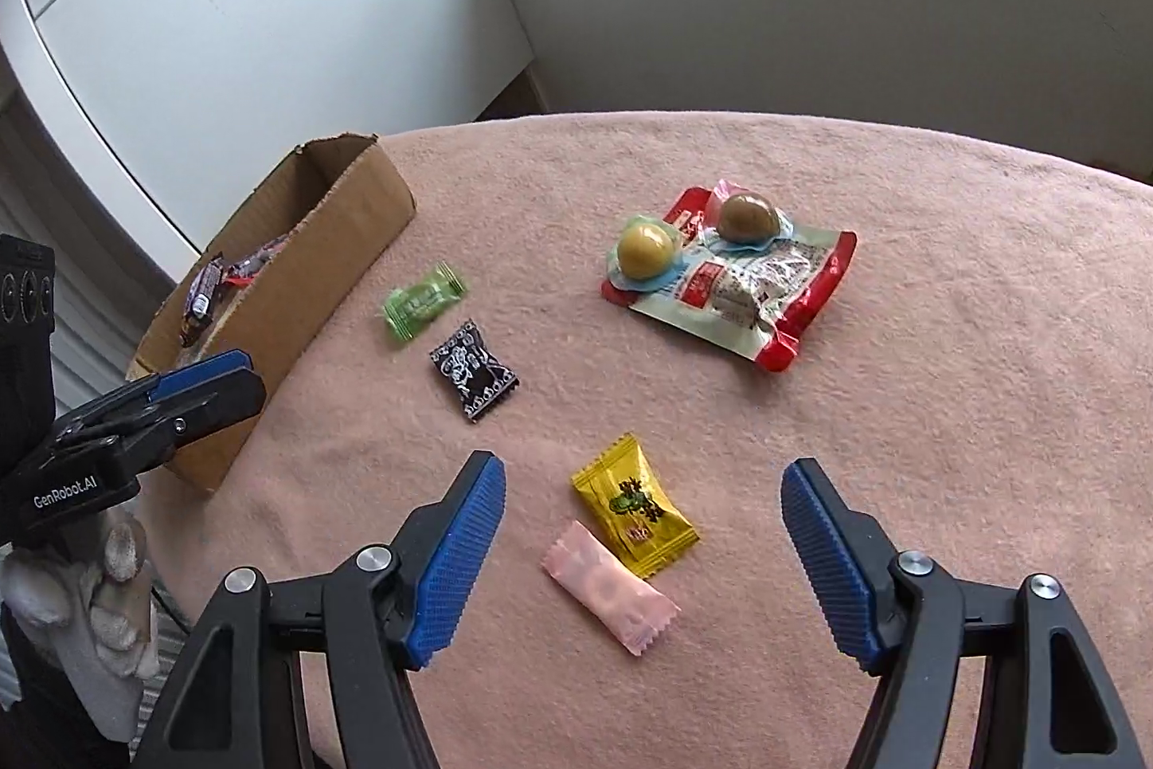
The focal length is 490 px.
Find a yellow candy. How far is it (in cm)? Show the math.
Position in the image: (635, 506)
Edge pixels: (600, 530), (663, 489)
Size in pixels = √((663 - 600)² + (530 - 489)²) = 75 px
Physical size ≈ 2.6 cm
Depth = focal length × physical size / size in pixels = 490 × 2.6 / 75 = 17.0 cm
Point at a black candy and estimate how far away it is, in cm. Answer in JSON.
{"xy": [474, 370], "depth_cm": 21.2}
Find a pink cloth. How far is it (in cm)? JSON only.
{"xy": [994, 390], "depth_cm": 15.4}
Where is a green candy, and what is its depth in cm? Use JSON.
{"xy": [420, 303], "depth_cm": 24.7}
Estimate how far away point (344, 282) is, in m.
0.278
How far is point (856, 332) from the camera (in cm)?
18.6
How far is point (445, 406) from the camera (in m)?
0.214
